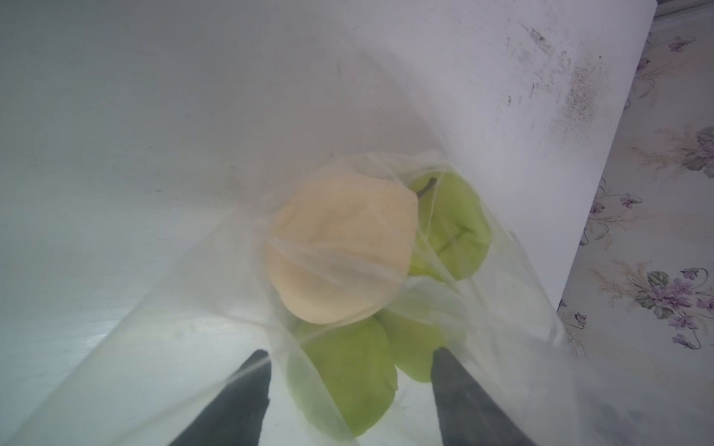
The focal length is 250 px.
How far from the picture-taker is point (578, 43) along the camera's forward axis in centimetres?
28.3

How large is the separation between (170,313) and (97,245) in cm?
4.8

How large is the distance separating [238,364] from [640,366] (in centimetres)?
62.1

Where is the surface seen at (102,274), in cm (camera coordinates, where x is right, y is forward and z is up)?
(-12.2, 12.2, -2.5)

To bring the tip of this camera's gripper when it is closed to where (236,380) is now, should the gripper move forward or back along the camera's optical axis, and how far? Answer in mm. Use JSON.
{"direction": "back", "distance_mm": 19}

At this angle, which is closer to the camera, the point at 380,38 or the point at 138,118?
the point at 138,118

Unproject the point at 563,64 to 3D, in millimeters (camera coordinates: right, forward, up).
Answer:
(235, 278, 162)

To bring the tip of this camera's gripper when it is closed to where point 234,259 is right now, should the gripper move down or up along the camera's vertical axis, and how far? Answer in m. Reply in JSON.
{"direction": "up", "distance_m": 0.028}

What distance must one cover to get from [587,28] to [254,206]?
1.336 ft

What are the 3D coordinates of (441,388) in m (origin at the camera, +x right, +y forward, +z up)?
(0.031, 0.087, -0.055)

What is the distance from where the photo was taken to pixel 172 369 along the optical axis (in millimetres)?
148

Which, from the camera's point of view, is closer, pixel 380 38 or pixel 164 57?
pixel 164 57

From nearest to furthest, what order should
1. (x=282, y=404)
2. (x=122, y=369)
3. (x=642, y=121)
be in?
(x=122, y=369) < (x=282, y=404) < (x=642, y=121)

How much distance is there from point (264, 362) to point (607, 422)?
2.167ft

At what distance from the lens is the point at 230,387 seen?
74 mm

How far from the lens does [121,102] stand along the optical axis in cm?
11.2

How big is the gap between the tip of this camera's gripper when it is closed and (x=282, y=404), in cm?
13.9

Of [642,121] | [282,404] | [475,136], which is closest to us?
[282,404]

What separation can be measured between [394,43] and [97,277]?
0.701 ft

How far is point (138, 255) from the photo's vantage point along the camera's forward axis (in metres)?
0.128

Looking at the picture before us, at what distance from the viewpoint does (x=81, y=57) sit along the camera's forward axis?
10.3cm

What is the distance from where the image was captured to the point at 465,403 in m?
0.069

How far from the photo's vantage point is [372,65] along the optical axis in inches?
6.59

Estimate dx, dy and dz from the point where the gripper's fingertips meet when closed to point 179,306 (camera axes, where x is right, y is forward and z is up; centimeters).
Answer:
(-9.9, 4.7, 0.4)

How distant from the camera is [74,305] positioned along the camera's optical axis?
12.0cm

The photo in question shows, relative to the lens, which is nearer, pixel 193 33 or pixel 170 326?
pixel 193 33

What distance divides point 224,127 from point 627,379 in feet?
2.228
